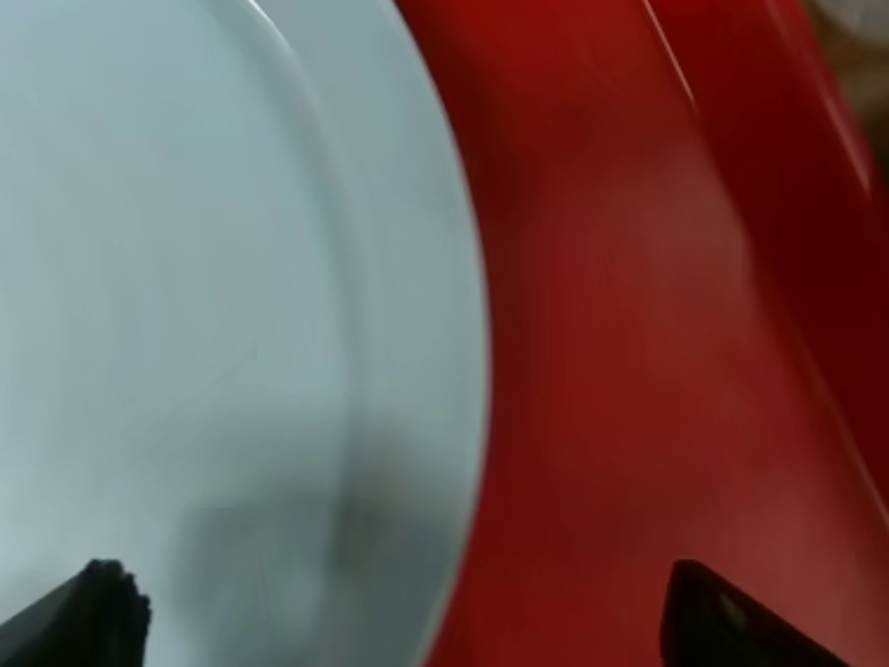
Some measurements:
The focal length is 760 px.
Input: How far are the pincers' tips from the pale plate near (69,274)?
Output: around 3 in
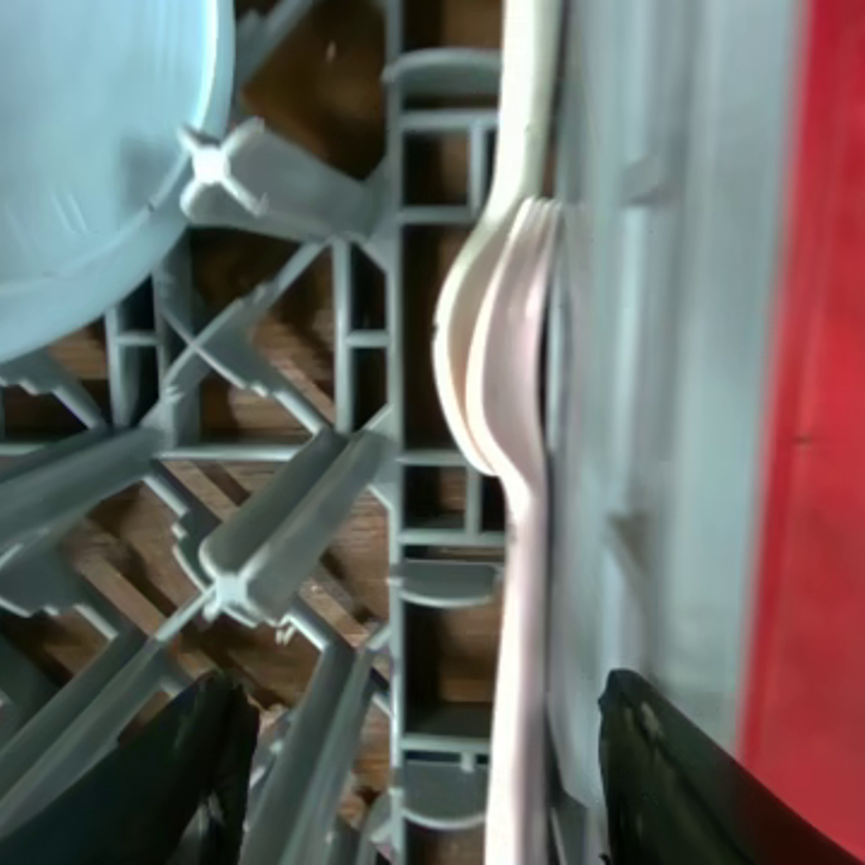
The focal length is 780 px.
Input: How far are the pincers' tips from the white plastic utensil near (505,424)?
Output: around 3 in
